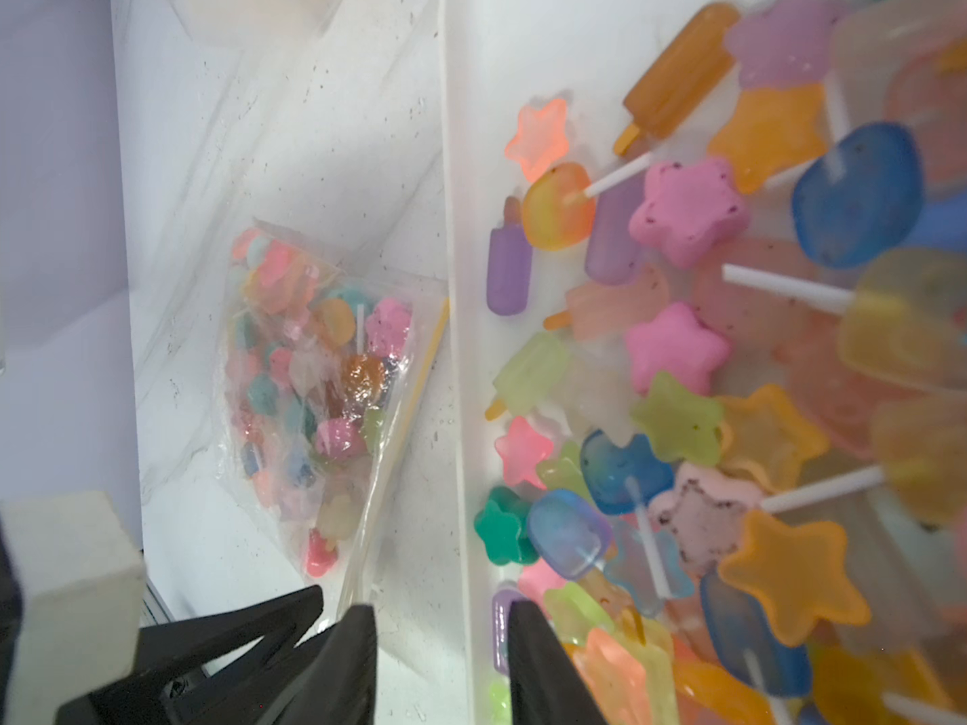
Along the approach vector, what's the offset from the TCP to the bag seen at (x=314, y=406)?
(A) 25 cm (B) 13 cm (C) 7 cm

(B) 13 cm

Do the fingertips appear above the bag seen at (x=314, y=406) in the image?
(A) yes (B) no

(B) no

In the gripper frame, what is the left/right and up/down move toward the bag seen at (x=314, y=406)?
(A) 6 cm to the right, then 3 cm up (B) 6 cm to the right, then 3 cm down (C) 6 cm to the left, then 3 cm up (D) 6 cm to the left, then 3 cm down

(D) 6 cm to the left, then 3 cm down

